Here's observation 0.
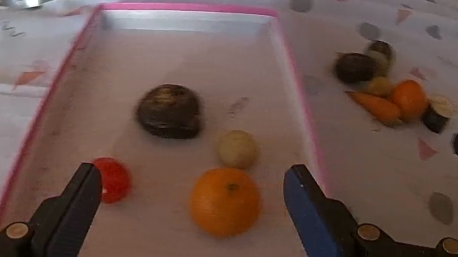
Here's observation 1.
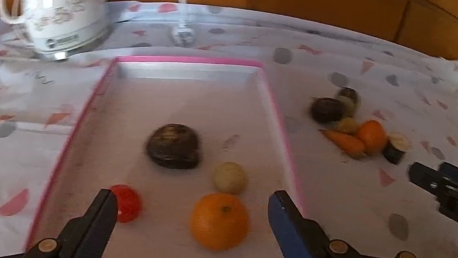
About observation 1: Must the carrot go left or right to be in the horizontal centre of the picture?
left

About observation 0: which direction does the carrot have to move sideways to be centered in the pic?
left

